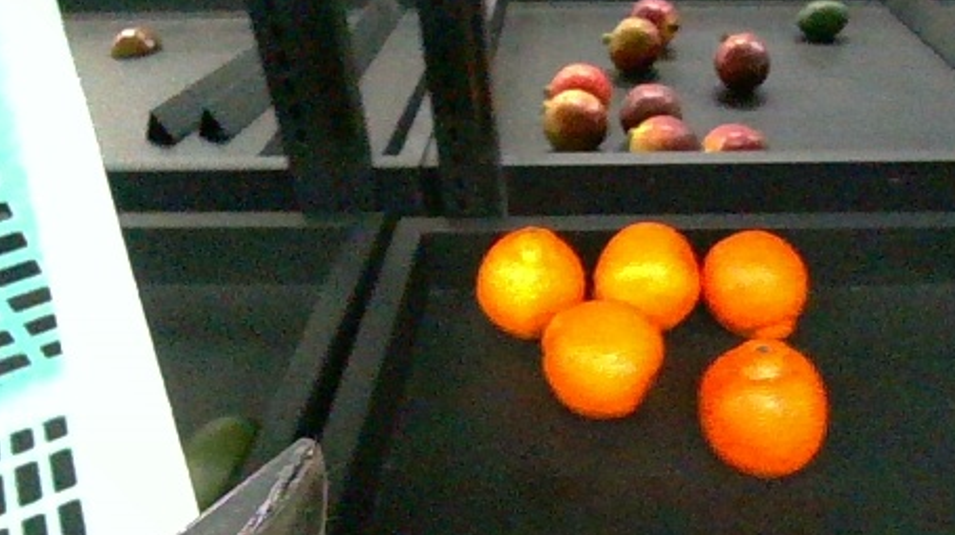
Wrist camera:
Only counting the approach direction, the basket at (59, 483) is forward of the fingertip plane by 20.1 cm.
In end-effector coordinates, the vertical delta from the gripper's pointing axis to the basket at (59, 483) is 19.2 cm down.
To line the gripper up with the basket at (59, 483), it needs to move 25.1 cm left.
